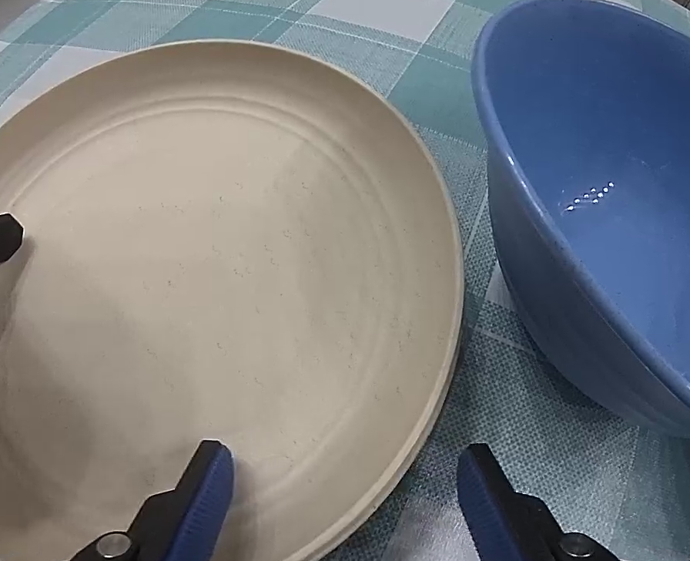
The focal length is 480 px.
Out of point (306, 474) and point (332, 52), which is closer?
point (306, 474)

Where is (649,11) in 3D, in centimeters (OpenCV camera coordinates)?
(29.1, -27.4, 33.4)

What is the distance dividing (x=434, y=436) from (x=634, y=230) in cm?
12.1

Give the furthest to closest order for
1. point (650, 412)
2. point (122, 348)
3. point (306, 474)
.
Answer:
1. point (122, 348)
2. point (306, 474)
3. point (650, 412)

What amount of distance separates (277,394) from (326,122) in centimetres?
9.9

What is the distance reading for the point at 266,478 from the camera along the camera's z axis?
0.391 ft

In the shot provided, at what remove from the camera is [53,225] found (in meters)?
0.16

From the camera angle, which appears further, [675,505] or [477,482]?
[675,505]

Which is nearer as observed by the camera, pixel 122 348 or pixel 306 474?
pixel 306 474

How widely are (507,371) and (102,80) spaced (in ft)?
0.65

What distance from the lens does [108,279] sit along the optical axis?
0.15 meters

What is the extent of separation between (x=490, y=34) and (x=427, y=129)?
0.321ft

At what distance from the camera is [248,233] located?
0.16 metres

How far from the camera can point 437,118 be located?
0.22 metres

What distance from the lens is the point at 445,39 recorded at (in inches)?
10.13

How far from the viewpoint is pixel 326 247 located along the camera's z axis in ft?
0.51

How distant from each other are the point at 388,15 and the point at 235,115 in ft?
0.50

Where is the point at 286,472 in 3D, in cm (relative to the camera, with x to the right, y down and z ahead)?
(-1.6, 5.2, 11.9)

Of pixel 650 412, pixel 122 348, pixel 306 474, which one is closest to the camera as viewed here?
pixel 650 412

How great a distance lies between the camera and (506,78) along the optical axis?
13.2 cm

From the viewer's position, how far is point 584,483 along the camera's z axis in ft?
0.46

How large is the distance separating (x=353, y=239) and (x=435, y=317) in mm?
44

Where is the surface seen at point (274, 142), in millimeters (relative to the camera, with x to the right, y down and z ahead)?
(-27, -53, 174)
